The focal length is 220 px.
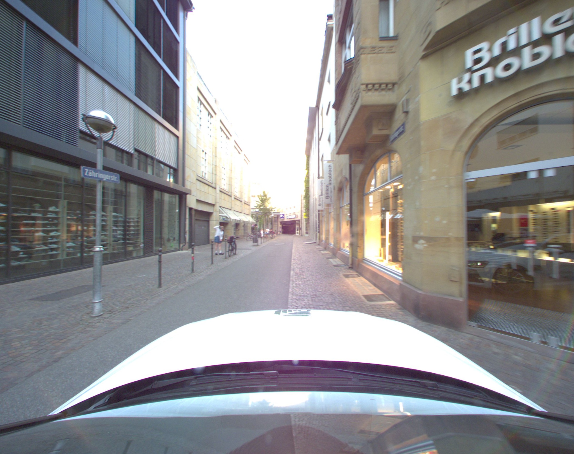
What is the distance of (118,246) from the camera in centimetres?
1171

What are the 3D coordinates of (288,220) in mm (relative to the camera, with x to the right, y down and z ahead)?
(313, -1384, 52384)

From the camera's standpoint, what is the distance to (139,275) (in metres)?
7.37

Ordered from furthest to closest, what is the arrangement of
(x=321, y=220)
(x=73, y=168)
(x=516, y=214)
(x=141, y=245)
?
(x=321, y=220) > (x=141, y=245) > (x=73, y=168) > (x=516, y=214)

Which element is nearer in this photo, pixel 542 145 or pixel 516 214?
pixel 542 145

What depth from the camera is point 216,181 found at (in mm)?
21925

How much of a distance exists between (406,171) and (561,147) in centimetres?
347

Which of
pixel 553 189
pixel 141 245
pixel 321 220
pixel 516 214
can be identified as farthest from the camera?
pixel 321 220

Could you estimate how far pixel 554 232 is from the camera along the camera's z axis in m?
6.69

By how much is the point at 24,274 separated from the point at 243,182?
89.5ft

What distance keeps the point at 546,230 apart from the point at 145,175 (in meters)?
15.7

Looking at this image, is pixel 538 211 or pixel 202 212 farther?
pixel 202 212

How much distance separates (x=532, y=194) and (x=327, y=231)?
9686 millimetres

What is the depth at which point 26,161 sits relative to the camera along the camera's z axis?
689cm

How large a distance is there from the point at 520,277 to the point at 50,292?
41.2ft

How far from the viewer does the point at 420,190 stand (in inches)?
141

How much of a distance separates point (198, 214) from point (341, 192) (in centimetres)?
1335

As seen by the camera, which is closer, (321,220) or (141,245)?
(141,245)

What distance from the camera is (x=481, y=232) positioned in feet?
37.7

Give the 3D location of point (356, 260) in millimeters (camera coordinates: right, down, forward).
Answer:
(2337, 1100, 7364)

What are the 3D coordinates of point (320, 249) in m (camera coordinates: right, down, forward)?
(2.32, 1.53, 15.08)

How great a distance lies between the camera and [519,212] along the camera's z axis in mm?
7762

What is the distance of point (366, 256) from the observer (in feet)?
24.0
